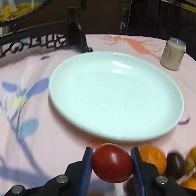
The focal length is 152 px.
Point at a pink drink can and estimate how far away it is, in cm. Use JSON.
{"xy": [171, 54], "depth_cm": 39.7}
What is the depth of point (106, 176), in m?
0.100
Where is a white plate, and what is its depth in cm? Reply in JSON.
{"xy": [86, 108], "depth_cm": 25.6}
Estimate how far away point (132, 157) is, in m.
0.110
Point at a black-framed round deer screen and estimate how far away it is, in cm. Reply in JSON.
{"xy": [12, 49], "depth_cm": 30.6}
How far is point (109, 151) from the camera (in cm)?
10.4
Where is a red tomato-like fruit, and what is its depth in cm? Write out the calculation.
Position in the image: (111, 163)
Edge pixels: (98, 177), (125, 150)
Apparent size = sqrt((125 - 98)^2 + (177 - 150)^2) = 38 px
Actual size: about 2.7 cm
Distance from the camera = focal length * actual size / apparent size = 152 * 2.7 / 38 = 10.8 cm
